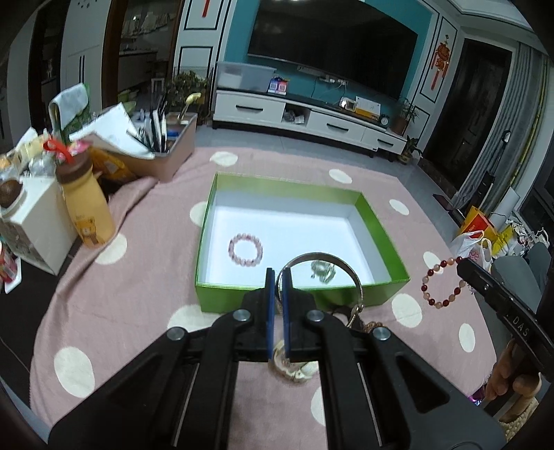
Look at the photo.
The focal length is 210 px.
- Checking: how far is the surface at <149, 72> from my camera right now? Answer in inches.
- 97.5 in
- Looking at this photo, what's the depth of the surface at <353, 180>? Answer in inches.
- 23.0 in
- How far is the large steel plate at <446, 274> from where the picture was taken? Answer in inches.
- I don't see any large steel plate in this image.
- Give the depth of the pink dotted cloth at <145, 277> relative to the camera. Answer in inches.
- 9.7 in
